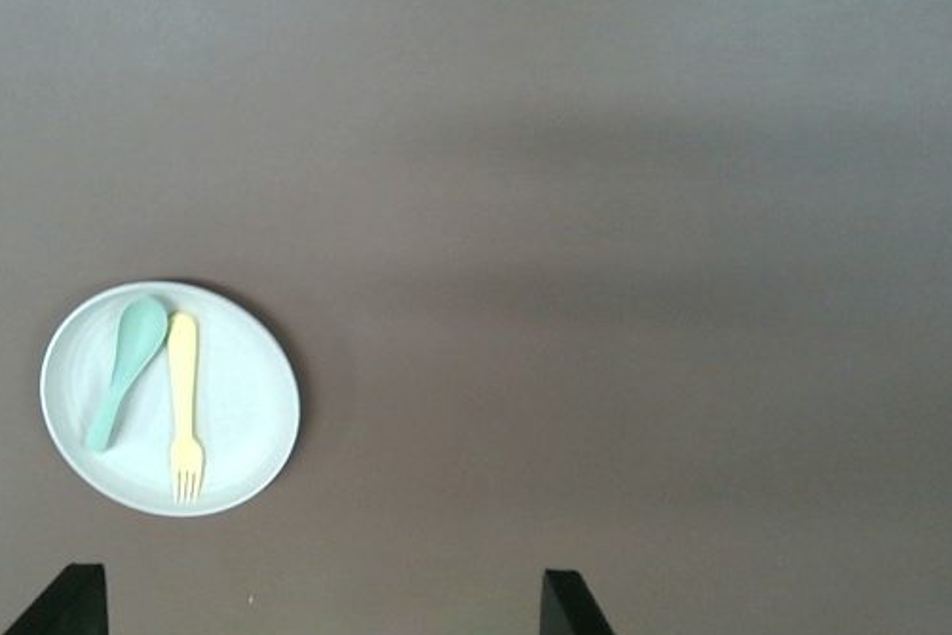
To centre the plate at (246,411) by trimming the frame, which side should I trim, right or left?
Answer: right
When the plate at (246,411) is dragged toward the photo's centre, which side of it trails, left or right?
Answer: left
